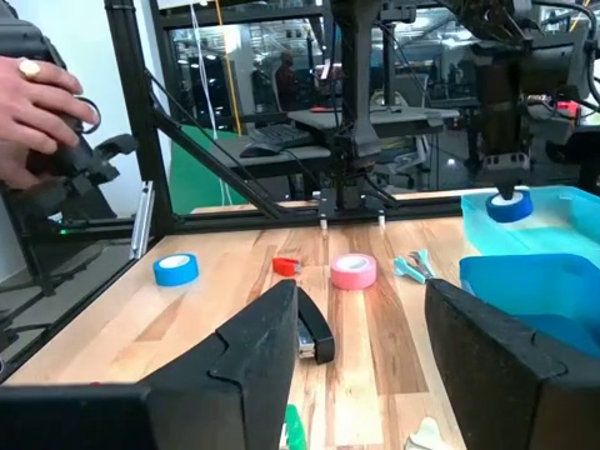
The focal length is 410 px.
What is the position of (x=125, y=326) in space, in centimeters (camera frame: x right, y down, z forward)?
(-20.3, 12.0, 48.9)

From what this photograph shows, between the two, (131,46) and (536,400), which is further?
(131,46)

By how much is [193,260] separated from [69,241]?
1.297 ft

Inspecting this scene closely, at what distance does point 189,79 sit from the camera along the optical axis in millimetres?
3503

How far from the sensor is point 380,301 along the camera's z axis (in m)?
0.48

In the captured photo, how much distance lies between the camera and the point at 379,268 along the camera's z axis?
0.57 m

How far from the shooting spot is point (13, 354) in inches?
17.39

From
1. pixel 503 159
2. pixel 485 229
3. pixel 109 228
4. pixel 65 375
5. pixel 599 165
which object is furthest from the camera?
pixel 599 165

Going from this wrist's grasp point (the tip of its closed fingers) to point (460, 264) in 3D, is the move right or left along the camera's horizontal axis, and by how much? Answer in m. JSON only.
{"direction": "right", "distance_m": 0.150}

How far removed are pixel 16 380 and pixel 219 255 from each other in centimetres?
31.5

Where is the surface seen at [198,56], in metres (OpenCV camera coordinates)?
(-0.843, -1.404, 3.441)

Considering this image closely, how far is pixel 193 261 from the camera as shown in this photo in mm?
597

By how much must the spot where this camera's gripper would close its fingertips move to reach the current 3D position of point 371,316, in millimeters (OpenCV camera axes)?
(63, 85, 345)

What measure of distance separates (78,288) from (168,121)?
310 millimetres

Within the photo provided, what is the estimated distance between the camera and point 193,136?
0.80 m

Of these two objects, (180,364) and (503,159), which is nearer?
(180,364)

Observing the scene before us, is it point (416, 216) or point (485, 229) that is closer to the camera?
point (485, 229)

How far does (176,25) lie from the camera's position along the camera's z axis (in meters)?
3.38

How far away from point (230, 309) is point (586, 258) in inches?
15.55

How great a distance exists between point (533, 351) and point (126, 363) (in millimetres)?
433

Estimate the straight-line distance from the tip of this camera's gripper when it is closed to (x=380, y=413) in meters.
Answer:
0.25

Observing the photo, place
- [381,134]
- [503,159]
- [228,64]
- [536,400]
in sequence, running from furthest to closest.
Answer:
[228,64] > [381,134] > [503,159] > [536,400]

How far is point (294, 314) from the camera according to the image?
98 mm

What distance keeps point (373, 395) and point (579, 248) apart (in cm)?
42.1

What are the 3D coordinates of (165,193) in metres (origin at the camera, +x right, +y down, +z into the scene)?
(-0.246, -0.059, 0.767)

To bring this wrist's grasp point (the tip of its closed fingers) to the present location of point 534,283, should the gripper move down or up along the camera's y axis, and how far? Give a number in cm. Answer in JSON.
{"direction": "down", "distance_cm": 4.3}

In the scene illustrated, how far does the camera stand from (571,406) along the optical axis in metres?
0.05
